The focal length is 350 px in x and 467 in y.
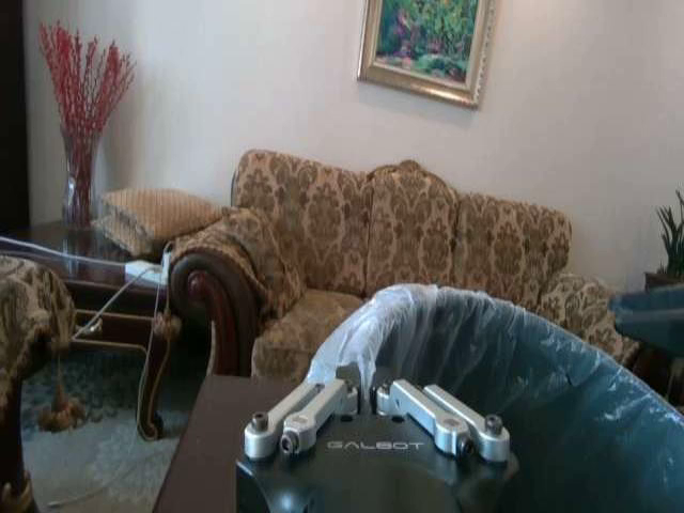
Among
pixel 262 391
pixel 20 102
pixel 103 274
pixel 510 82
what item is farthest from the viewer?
pixel 510 82

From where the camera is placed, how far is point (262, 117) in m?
2.065

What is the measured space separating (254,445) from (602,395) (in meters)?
0.246

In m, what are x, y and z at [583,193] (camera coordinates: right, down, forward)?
(1.683, -0.332, 2.451)

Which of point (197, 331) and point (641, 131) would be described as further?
point (641, 131)

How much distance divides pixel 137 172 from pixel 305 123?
998 millimetres

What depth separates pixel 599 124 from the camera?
2401 millimetres

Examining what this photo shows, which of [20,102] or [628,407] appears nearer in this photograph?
[628,407]

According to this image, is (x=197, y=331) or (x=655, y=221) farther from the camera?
(x=655, y=221)

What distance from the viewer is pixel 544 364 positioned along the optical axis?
0.861 feet

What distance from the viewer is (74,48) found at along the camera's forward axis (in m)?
1.702

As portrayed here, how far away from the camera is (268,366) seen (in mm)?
1290

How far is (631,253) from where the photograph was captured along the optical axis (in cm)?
257.3

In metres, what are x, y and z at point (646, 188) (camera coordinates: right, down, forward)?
(2.192, -0.369, 2.518)

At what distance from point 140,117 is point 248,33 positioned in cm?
71.2

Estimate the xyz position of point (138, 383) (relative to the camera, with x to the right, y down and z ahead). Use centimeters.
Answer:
(-101.6, 46.5, 168.0)

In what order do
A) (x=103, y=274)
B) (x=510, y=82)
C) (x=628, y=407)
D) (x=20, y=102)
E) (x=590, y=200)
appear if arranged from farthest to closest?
(x=590, y=200), (x=510, y=82), (x=20, y=102), (x=103, y=274), (x=628, y=407)

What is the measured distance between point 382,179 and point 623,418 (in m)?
1.822

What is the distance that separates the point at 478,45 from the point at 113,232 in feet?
7.241

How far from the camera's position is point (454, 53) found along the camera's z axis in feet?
7.152

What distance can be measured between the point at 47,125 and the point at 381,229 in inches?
74.45

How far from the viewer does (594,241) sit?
8.244ft

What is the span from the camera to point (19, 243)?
1.408m
